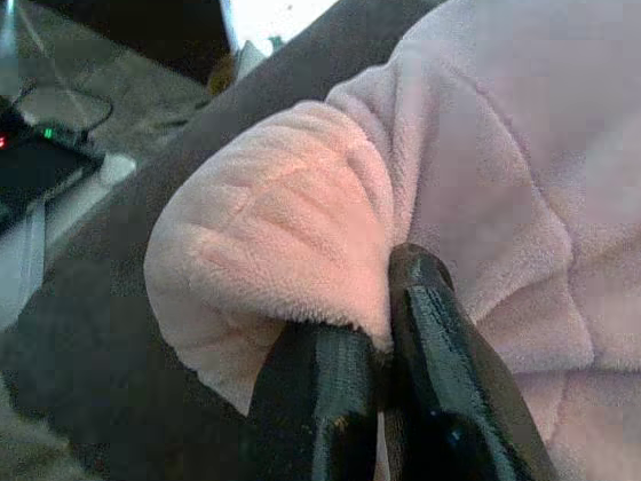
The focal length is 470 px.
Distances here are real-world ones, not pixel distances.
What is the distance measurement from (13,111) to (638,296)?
2.394 ft

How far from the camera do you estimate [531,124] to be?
10.1 cm

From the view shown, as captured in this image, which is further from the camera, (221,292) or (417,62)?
(417,62)

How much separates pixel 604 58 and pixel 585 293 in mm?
52

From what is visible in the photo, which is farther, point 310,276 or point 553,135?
point 553,135

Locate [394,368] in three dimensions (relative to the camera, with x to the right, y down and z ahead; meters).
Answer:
(0.011, 0.019, 0.068)

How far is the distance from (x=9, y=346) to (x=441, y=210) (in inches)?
9.54

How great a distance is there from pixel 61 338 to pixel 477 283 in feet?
0.69

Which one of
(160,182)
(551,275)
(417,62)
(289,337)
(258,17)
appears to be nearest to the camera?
(289,337)

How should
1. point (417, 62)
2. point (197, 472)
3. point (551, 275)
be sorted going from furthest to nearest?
point (197, 472) > point (417, 62) > point (551, 275)

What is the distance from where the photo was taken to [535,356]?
0.291 ft

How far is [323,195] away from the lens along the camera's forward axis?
84mm

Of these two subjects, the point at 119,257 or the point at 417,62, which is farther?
the point at 119,257

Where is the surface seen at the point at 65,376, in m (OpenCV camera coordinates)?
(-0.120, 0.064, 0.222)

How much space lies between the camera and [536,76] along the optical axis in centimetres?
10.3

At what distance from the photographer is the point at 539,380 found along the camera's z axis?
0.09 metres

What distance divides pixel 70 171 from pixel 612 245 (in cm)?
61.2

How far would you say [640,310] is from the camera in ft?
0.28

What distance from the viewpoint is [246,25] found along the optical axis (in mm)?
1085

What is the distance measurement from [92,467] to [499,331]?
0.22 meters

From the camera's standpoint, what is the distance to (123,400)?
8.40 inches

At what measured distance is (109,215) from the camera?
10.43 inches

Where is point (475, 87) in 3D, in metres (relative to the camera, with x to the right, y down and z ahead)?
(0.036, -0.036, 0.107)
